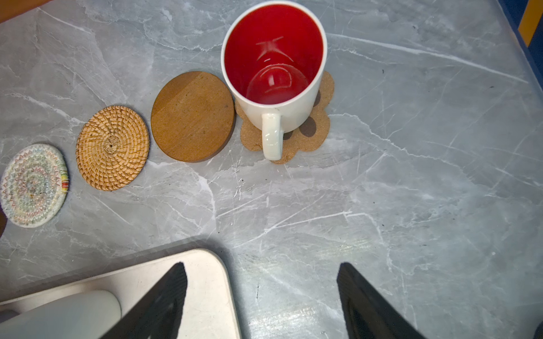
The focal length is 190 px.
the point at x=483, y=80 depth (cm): 20.9
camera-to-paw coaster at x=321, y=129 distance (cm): 21.8
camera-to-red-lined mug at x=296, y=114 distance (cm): 17.0
